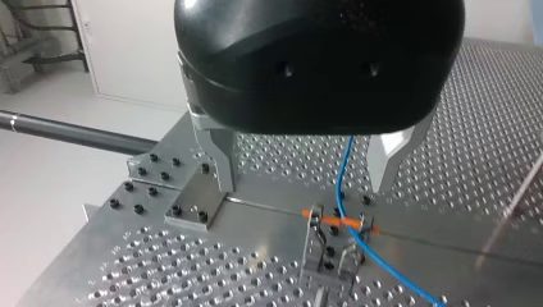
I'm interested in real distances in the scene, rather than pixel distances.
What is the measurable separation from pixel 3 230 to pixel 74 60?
117.8 cm

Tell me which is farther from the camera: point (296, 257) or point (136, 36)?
point (136, 36)

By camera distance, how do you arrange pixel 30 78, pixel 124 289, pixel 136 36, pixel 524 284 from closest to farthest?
pixel 124 289
pixel 524 284
pixel 136 36
pixel 30 78

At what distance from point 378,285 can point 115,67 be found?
1.786 meters

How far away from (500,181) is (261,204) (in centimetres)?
31.3

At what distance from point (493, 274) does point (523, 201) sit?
5.45 inches

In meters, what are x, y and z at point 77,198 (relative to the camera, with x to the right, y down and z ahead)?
(-0.739, 0.124, 1.456)

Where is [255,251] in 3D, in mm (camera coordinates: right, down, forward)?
(-21, 86, 392)

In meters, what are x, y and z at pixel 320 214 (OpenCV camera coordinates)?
(0.024, 0.026, 0.206)

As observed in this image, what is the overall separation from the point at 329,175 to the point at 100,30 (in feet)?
5.340

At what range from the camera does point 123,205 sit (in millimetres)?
434

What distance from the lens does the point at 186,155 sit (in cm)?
51.2

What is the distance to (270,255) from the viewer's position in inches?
15.31

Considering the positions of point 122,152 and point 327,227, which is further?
point 122,152

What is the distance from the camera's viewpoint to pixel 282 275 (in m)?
0.370

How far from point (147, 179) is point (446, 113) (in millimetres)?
477

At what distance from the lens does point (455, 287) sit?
1.214 feet

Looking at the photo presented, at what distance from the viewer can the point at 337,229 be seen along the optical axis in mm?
414

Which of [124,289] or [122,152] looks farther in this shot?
[122,152]

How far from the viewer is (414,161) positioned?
0.527 meters

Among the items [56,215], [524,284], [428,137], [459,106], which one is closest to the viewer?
[524,284]

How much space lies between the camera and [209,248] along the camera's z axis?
0.392 m

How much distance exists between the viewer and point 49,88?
2022mm
